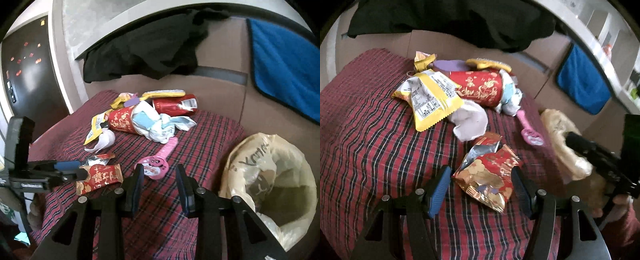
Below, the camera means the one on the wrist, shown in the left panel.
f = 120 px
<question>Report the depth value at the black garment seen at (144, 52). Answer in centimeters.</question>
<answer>The depth is 26 cm.</answer>
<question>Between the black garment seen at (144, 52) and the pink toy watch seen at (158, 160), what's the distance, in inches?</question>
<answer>approx 10 in</answer>
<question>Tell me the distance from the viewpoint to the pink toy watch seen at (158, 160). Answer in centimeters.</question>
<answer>The pink toy watch seen at (158, 160) sits about 19 cm away.</answer>
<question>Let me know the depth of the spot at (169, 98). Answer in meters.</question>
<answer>That's 0.27 m.</answer>
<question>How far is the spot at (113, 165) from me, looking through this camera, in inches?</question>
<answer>It's about 8 in away.</answer>
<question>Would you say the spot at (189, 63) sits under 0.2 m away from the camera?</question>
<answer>no</answer>
